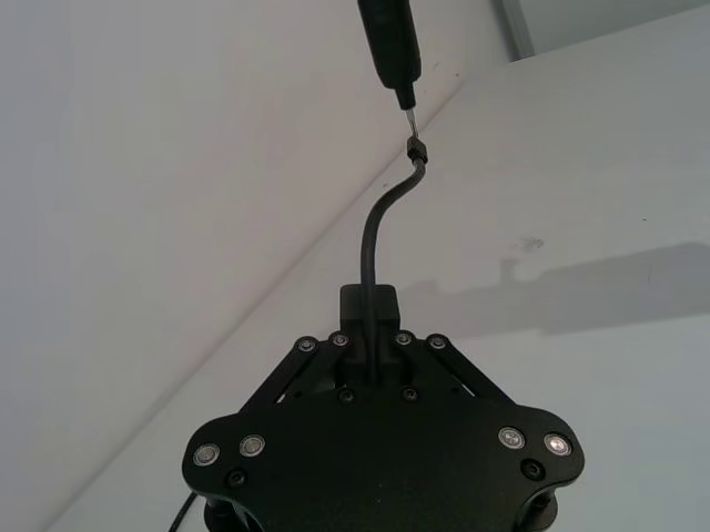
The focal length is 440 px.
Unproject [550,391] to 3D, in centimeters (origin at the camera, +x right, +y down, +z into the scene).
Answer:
(12.0, 7.4, 26.8)

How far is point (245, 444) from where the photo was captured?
0.100m

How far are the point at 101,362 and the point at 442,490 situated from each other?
467 millimetres

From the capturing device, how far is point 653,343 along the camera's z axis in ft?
0.843

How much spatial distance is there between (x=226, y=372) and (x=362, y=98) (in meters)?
0.449

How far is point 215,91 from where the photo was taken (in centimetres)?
50.9

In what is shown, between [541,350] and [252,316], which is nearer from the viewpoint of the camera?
[541,350]

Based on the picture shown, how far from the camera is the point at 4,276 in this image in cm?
39.2

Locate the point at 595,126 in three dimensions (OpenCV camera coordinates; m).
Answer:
(0.260, -0.156, 0.470)

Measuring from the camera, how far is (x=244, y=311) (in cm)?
56.6

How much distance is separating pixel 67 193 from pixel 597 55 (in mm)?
690

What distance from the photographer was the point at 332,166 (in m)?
0.641

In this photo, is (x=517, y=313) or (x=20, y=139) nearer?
(x=517, y=313)

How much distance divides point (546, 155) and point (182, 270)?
428 millimetres

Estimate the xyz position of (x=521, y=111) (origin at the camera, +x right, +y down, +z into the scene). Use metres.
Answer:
(0.228, -0.219, 0.596)

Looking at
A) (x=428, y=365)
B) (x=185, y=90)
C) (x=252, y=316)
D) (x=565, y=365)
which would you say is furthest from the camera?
(x=252, y=316)

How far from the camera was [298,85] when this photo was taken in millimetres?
587

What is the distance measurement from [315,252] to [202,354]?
192mm

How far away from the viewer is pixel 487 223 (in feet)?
1.432

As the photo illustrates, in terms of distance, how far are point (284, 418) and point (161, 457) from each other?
1.259 ft

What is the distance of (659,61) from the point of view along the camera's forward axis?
0.511 meters

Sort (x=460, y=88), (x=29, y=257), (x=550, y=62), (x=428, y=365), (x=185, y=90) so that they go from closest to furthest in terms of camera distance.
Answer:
1. (x=428, y=365)
2. (x=29, y=257)
3. (x=185, y=90)
4. (x=550, y=62)
5. (x=460, y=88)

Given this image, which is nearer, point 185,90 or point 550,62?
point 185,90
